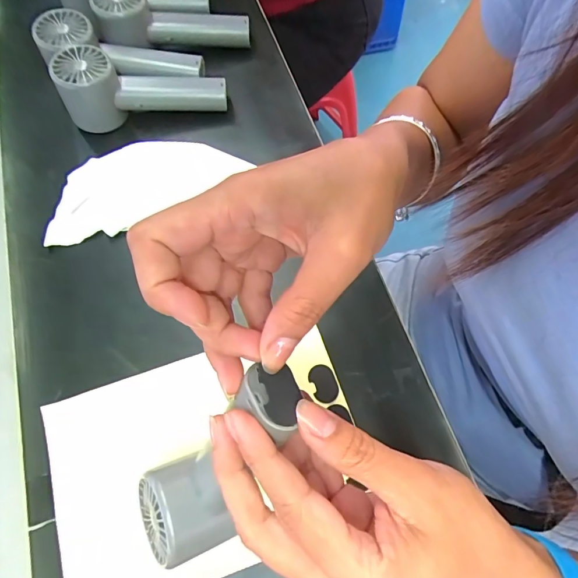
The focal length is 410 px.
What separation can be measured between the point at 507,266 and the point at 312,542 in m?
0.158

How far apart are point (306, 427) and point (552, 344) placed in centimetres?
12.9

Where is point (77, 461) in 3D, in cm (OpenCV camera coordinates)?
(-15.6, 12.8, 30.1)

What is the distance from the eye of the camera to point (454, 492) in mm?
163

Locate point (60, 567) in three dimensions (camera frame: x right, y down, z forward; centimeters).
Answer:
(-15.4, 18.7, 27.4)

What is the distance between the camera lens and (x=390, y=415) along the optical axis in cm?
31.3

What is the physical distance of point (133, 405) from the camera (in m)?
0.314

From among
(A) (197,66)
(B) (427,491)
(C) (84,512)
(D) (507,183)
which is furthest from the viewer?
(A) (197,66)

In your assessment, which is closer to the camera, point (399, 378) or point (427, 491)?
point (427, 491)

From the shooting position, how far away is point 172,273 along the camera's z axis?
0.150 m

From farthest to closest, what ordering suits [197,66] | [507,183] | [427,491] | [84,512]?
[197,66]
[84,512]
[507,183]
[427,491]

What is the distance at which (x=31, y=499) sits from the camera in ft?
0.945

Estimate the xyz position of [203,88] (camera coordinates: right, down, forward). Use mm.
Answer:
(-84, -196, 397)

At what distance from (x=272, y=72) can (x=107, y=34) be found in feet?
0.545

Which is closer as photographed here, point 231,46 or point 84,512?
point 84,512

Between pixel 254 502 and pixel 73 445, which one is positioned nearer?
pixel 254 502

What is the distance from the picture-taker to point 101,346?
327 millimetres

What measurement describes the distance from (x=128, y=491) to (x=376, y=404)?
193 mm

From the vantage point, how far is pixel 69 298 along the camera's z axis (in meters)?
0.340

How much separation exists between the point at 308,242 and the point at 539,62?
138 millimetres

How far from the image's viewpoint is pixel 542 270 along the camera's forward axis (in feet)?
0.649

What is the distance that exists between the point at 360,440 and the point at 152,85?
38.0 centimetres

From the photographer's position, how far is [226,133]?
1.373ft
